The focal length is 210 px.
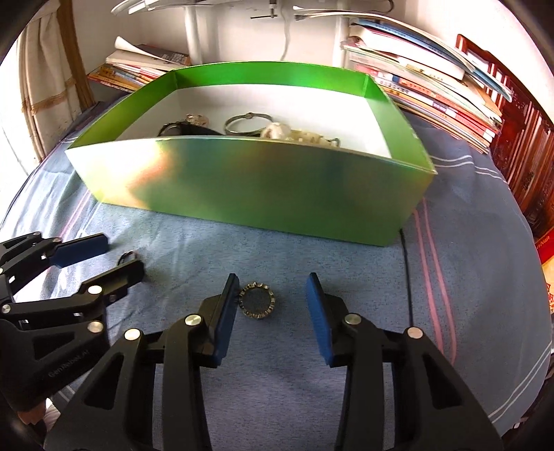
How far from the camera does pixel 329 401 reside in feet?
0.281

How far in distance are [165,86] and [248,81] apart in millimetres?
119

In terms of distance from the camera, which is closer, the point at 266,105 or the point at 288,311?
the point at 288,311

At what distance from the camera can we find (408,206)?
10.5 centimetres

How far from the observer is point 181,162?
0.109 meters

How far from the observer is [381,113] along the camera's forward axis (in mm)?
165

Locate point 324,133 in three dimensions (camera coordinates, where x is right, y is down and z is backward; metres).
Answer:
(0.059, -0.107, -0.229)

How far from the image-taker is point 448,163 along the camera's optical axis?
0.203 metres

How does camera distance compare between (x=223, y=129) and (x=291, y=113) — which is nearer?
(x=223, y=129)

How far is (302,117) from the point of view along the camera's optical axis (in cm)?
25.0

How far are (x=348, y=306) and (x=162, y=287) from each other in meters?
0.122

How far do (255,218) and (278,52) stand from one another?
516mm

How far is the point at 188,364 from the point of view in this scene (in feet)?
0.179

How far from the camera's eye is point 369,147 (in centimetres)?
20.4

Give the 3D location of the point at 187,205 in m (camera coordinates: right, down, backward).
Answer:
(-0.062, -0.015, -0.144)

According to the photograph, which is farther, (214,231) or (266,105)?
(266,105)

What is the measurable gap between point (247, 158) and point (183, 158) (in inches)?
1.48

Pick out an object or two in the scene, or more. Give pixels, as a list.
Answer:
- dark cable (407, 271)
- studded ring (256, 300)
